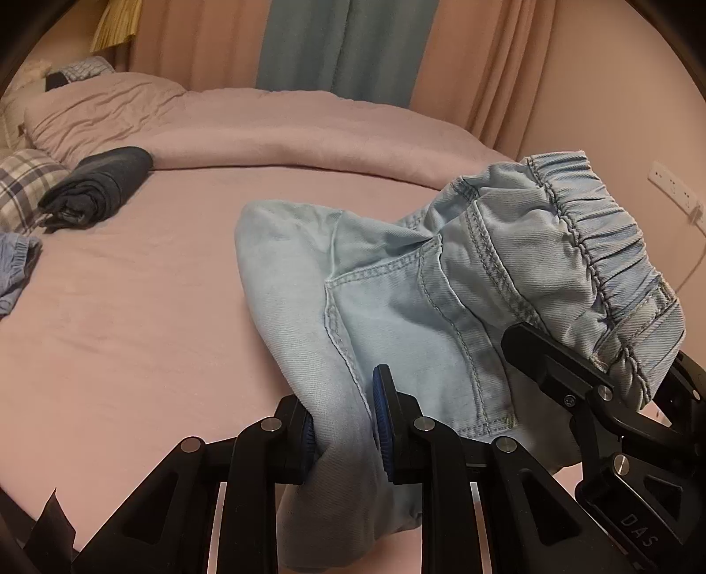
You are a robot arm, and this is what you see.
Is it the case that the bed sheet located at (x=132, y=318) is closer to the camera than point (x=396, y=489)?
no
Measured from the camera, is point (x=304, y=258) farther than point (x=192, y=160)?
no
Is it point (x=397, y=118) or point (x=523, y=129) that's farther from the camera? Use a full sentence.
For point (x=397, y=118) versus point (x=523, y=129), the deeper object is point (x=523, y=129).
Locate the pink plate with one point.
I can't see the pink plate here.
